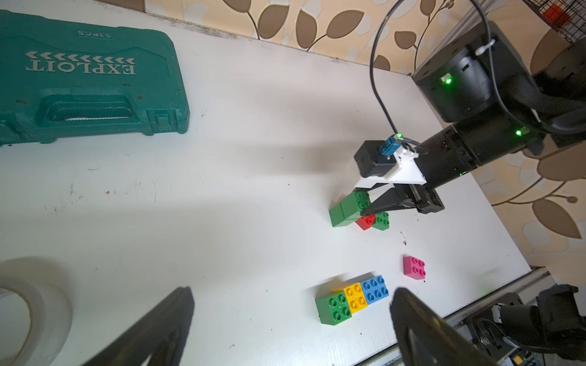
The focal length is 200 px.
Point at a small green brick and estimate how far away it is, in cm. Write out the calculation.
Location: (338, 221)
Opposite edges: (330, 209), (346, 225)
Size in pixels = √((346 − 330)² + (225 − 209)²) = 23 px
True size ≈ 3.9 cm
Distance = focal length × true size ÷ size in pixels = 200 × 3.9 ÷ 23 = 33.9 cm
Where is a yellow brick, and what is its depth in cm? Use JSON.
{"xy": [357, 301], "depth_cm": 29.4}
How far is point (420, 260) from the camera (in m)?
0.39
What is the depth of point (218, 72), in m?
0.46
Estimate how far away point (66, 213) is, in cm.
25.5
